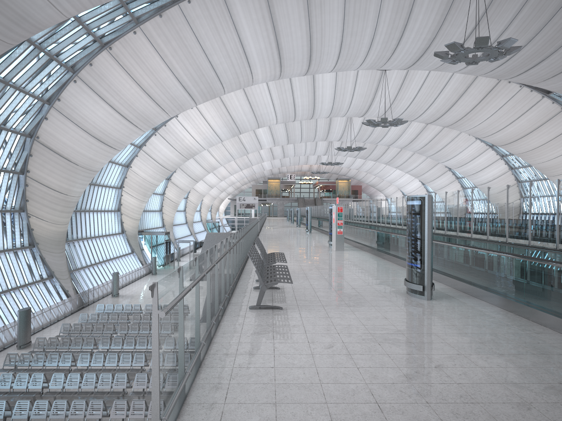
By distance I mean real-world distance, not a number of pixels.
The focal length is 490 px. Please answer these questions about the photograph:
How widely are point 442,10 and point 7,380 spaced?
2761cm

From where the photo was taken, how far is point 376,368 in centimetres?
486

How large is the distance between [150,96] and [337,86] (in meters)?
21.1

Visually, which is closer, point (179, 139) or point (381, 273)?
point (381, 273)

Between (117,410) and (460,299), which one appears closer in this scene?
(460,299)

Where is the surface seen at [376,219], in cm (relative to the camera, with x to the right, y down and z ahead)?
(482, 46, 2464)

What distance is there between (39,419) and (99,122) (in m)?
18.8

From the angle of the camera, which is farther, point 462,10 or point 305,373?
point 462,10

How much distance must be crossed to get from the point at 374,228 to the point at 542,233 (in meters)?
14.4

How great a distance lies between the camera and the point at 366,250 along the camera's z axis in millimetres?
19003

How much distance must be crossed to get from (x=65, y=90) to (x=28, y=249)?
33.2 feet

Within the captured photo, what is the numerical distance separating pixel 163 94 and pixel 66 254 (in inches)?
541

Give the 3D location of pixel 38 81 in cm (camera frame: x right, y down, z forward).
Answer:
(-1207, -644, 2425)

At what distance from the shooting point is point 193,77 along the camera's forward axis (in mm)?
29691

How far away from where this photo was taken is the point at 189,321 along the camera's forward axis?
491 centimetres

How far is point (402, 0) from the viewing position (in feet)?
88.5

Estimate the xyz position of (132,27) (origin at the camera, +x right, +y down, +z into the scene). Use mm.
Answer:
(-7680, -9497, 25178)

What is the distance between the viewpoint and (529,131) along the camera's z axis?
158 feet

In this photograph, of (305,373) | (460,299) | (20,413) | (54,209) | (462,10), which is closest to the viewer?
(305,373)

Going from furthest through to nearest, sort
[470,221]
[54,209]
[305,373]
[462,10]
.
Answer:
[54,209], [462,10], [470,221], [305,373]

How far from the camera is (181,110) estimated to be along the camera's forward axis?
33703 millimetres

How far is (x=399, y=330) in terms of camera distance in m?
6.42

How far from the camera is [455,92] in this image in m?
45.8
